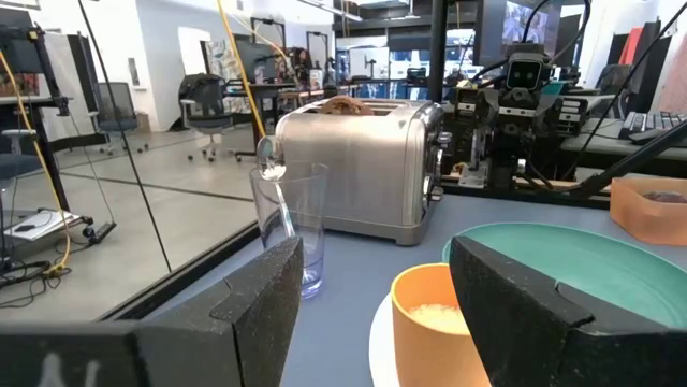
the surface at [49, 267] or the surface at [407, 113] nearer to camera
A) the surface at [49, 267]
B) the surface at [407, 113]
B)
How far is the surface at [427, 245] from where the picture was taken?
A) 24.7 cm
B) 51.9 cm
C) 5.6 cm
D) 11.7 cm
B)
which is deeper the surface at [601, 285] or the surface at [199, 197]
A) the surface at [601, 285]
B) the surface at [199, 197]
B)
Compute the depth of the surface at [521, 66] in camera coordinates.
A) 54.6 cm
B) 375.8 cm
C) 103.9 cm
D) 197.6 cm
A)
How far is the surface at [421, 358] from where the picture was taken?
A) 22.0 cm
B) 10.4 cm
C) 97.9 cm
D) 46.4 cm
A)
